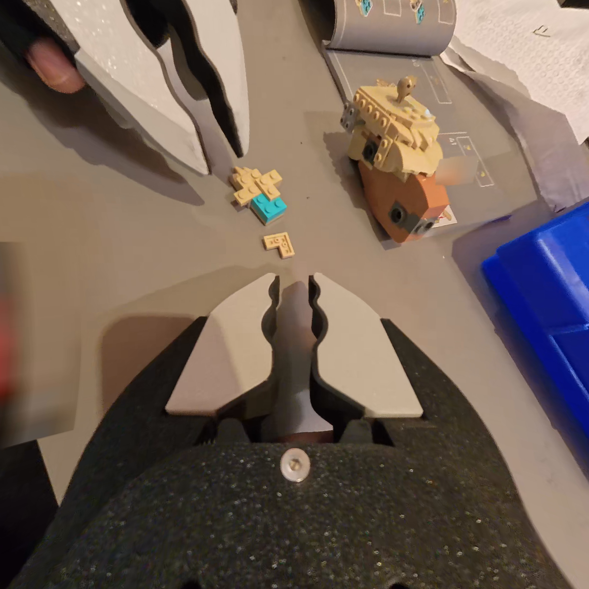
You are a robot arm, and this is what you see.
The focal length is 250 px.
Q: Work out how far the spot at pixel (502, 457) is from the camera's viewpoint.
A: Depth: 0.055 m.
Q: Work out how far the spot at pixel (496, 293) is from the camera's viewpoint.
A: Depth: 0.202 m.
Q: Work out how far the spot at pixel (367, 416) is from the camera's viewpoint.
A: Depth: 0.063 m.
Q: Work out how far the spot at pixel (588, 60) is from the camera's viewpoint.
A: Depth: 0.262 m.
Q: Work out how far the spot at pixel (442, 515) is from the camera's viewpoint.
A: Depth: 0.044 m.
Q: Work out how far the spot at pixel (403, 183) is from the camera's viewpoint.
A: Depth: 0.157 m.
